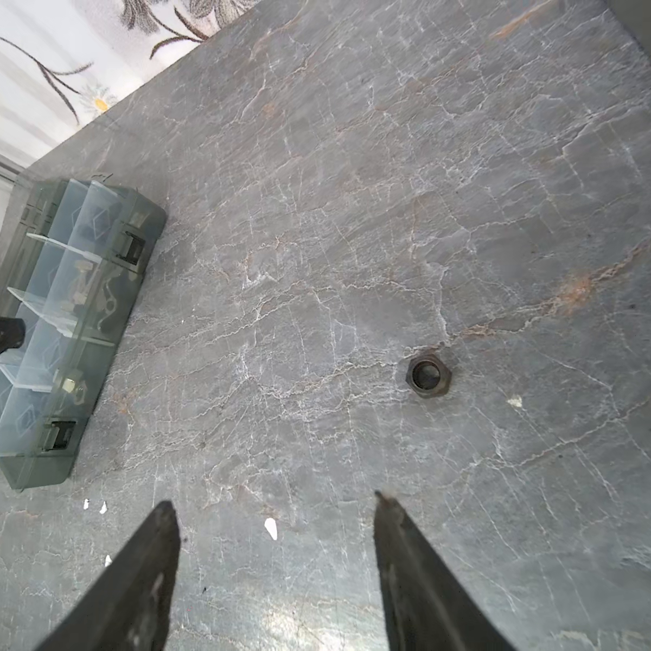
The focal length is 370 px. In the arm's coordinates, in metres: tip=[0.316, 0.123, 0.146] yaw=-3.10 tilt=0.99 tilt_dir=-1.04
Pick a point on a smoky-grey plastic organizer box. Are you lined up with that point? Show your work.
Smoky-grey plastic organizer box: at (88, 240)
Where the gripper would land if lowered vertically: (418, 488)
Error right in the picture ≈ -0.303 m
Error up in the picture ≈ 0.226 m
Picture right, in the arm's axes = (cos(yaw), sin(yaw)) = (cos(-3.10), sin(-3.10)) = (-0.999, -0.042)
Picture up, in the arm's axes = (-sin(yaw), cos(yaw)) = (0.042, -0.999)
Move = error right * picture right + error up * picture up = -0.303 * (-0.999, -0.042) + 0.226 * (0.042, -0.999) = (0.312, -0.213) m
Target = tip + move = (0.316, 0.123) + (0.312, -0.213) = (0.628, -0.090) m
Distance to move = sqrt(0.312^2 + (-0.213)^2) = 0.378 m
Lined up (within 0.02 m)? 0.378 >= 0.02, so no
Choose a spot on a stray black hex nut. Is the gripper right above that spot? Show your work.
Stray black hex nut: at (428, 376)
Where the gripper would land if lowered vertically: (418, 488)
Error right in the picture ≈ 0.014 m
Error up in the picture ≈ 0.055 m
Picture right, in the arm's axes = (cos(yaw), sin(yaw)) = (cos(-3.10), sin(-3.10)) = (-0.999, -0.042)
Picture up, in the arm's axes = (-sin(yaw), cos(yaw)) = (0.042, -0.999)
Move = error right * picture right + error up * picture up = 0.014 * (-0.999, -0.042) + 0.055 * (0.042, -0.999) = (-0.012, -0.056) m
Target = tip + move = (0.316, 0.123) + (-0.012, -0.056) = (0.304, 0.067) m
Distance to move = sqrt((-0.012)^2 + (-0.056)^2) = 0.057 m
Lined up (within 0.02 m)? 0.057 >= 0.02, so no
